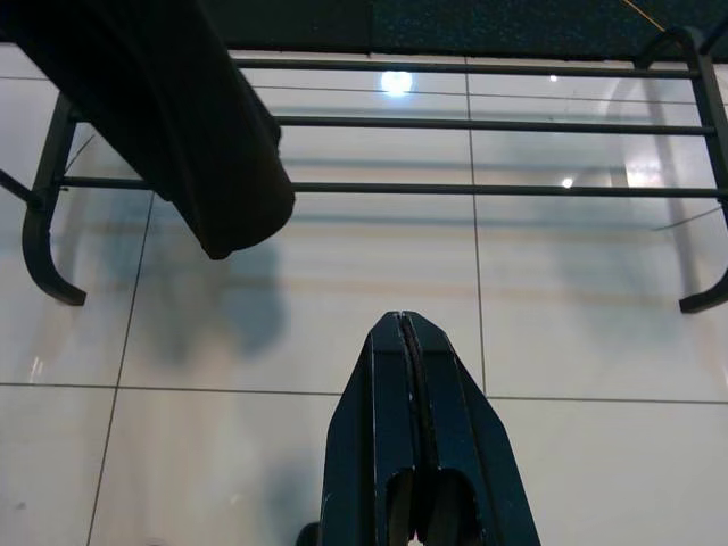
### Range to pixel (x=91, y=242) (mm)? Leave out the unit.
724

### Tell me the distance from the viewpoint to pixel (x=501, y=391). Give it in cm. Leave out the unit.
62.0

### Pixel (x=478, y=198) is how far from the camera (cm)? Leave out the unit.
74.6

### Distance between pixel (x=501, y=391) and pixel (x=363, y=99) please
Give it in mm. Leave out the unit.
532

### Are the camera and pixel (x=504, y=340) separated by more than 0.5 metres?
Yep.

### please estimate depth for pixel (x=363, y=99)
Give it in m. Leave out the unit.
0.804

